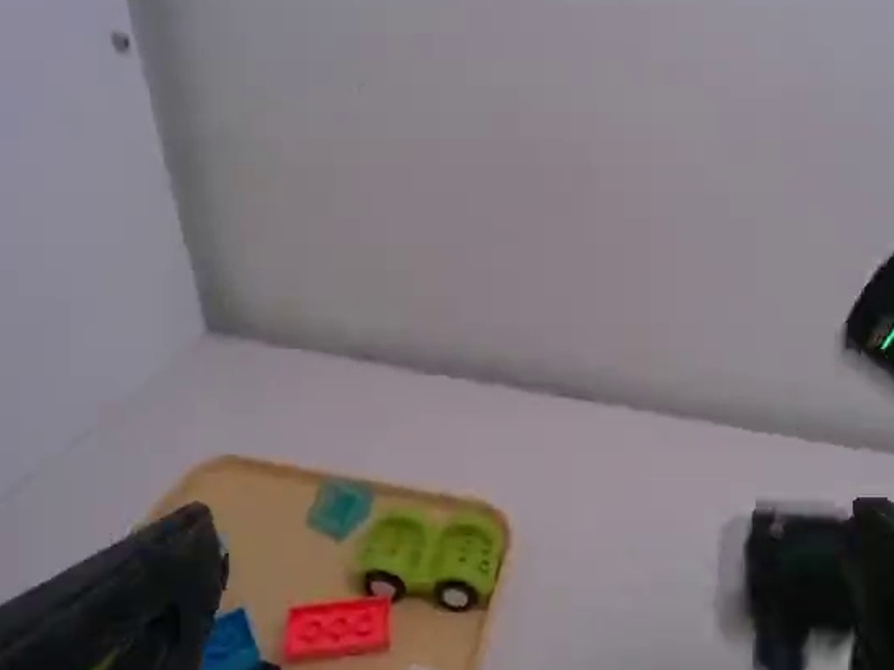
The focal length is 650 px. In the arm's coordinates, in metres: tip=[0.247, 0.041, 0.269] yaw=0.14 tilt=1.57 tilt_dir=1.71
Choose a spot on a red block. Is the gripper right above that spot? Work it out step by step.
Red block: pixel (338, 629)
Where the gripper would land: below the picture
Offset right in the picture: about -0.111 m
Offset up in the picture: about 0.197 m
Picture right, in the arm's axes = (cos(yaw), sin(yaw)) = (cos(0.14), sin(0.14)) = (0.990, 0.140)
Picture up, in the arm's axes = (-sin(yaw), cos(yaw)) = (-0.140, 0.990)
Move = offset right * picture right + offset up * picture up = -0.111 * (0.990, 0.140) + 0.197 * (-0.140, 0.990) = (-0.137, 0.179) m
Goal = tip + move = (0.247, 0.041) + (-0.137, 0.179) = (0.110, 0.220) m
Length of the move = sqrt((-0.137)^2 + 0.179^2) = 0.225 m
Lined up (within 0.02 m)? 0.225 >= 0.02, so no
